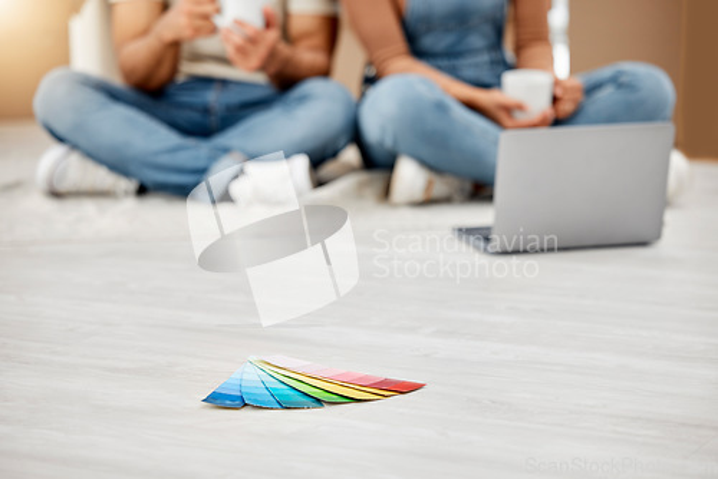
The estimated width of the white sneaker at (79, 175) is 0.1 metres.
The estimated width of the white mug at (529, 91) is 0.1 metres.
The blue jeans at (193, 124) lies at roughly 3.3 metres from the camera.
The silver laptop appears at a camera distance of 2.7 metres.
